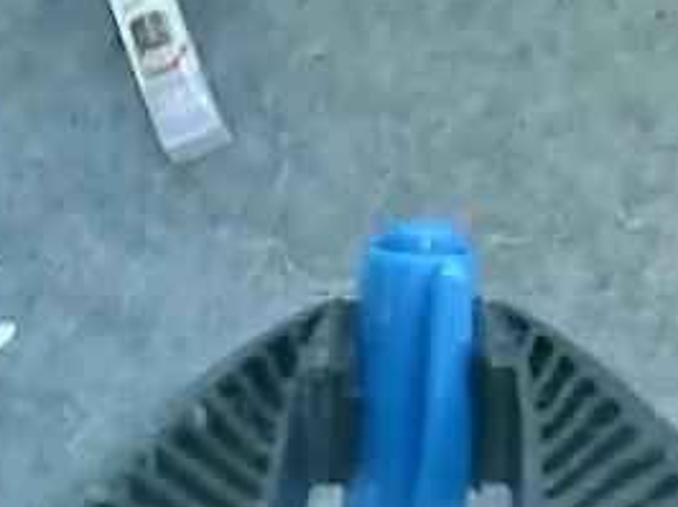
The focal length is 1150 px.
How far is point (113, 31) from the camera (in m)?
0.315
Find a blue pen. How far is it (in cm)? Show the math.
Position in the image: (414, 447)
Edge pixels: (357, 468), (469, 478)
Span in the image = sqrt((469 - 357)**2 + (478 - 468)**2) = 112 px
Real span ~ 1.2 cm
Depth = focal length * real span / span in the image = 1150 * 1.2 / 112 = 12.3 cm
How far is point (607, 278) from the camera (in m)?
0.290
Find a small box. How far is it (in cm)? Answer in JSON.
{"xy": [159, 42], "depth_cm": 30.4}
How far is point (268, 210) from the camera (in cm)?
29.8
